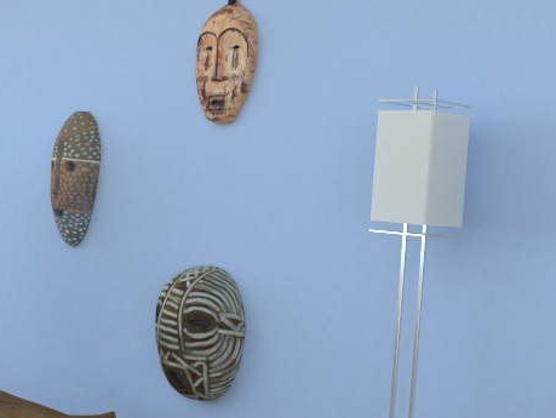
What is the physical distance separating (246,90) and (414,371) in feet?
3.76

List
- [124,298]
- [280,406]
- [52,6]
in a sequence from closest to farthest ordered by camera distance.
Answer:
[280,406]
[124,298]
[52,6]

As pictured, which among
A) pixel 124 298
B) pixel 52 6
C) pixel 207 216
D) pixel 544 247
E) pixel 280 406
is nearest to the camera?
pixel 544 247

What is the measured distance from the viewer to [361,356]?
3.28 metres

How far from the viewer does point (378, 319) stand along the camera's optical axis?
325 cm

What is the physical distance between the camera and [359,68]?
131 inches

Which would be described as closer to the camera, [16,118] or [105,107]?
[105,107]

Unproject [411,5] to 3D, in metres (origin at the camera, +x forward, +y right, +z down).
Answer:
(3.22, 0.39, -0.60)

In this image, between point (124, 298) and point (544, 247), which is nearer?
point (544, 247)

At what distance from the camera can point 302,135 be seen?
347 cm

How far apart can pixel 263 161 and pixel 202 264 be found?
443mm

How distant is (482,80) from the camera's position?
3.05m

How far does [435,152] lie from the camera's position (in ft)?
9.41

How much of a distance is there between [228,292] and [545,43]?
1306mm

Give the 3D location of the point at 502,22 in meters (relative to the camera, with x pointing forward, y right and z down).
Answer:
(3.02, 0.61, -0.51)

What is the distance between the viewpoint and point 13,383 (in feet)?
14.6

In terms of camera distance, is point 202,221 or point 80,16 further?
point 80,16

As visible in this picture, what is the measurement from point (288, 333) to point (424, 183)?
2.77ft

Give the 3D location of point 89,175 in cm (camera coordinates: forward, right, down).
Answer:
(412, -73, -13)

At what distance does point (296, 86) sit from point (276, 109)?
11 cm

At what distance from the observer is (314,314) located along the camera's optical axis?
341 cm

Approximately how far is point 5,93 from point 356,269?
204 cm

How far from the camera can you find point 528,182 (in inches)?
116
